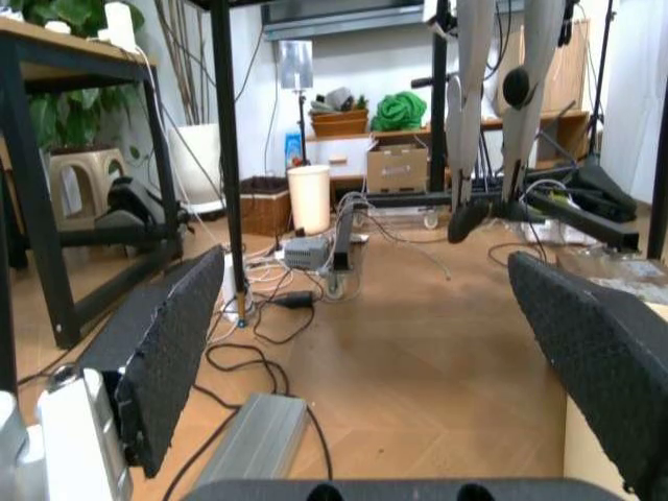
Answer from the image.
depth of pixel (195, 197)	2.33 metres.
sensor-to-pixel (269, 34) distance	2.35 metres.
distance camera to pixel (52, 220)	1.02 metres.
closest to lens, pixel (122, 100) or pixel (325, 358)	Pixel (325, 358).
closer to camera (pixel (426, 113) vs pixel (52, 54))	Pixel (52, 54).
